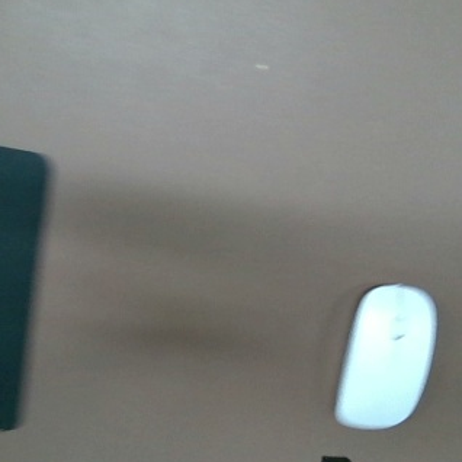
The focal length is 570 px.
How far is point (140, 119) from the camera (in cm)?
36.5
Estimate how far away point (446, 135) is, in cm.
38.0
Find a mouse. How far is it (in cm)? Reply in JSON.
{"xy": [394, 329], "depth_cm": 39.4}
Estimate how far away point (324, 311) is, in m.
0.41
